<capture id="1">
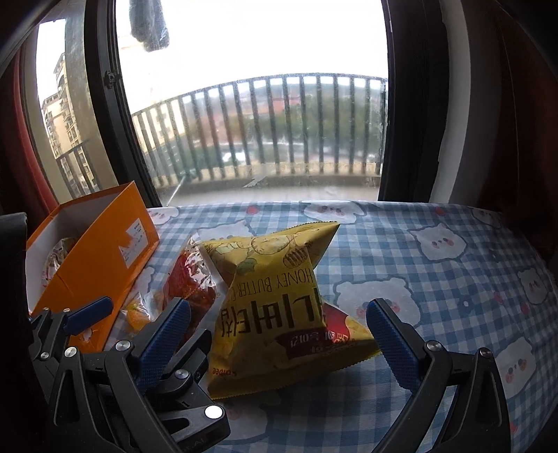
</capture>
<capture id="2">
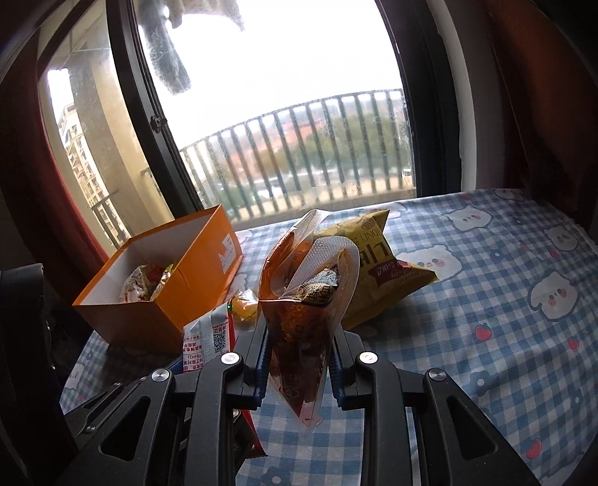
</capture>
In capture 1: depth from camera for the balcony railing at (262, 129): Around 492 millimeters
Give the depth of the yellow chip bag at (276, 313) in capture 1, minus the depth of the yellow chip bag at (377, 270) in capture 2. -97 millimeters
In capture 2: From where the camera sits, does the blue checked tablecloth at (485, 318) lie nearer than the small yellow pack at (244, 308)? Yes
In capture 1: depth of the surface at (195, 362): Around 96 millimeters
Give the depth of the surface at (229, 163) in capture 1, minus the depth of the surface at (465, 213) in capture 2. 206 millimeters
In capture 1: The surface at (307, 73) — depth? Around 380 millimeters
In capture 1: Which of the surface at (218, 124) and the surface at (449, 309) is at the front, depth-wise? The surface at (449, 309)
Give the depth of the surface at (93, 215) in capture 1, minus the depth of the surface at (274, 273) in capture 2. 180 millimeters
